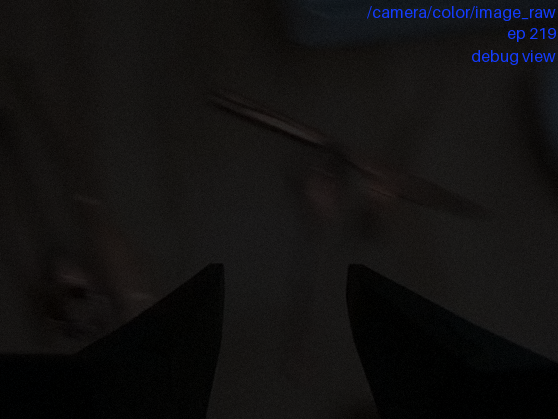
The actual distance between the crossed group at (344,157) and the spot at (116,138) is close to 0.166 meters.
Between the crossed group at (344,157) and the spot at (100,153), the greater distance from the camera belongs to the crossed group at (344,157).
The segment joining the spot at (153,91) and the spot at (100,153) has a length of 0.060 meters.
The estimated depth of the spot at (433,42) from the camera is 0.343 meters.
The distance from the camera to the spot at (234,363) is 0.235 meters.
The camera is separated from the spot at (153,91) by 0.266 meters.
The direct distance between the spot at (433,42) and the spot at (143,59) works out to 0.249 meters.
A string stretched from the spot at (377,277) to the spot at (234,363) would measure 0.167 meters.
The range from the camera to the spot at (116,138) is 0.251 meters.
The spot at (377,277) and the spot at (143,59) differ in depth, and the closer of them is the spot at (377,277).
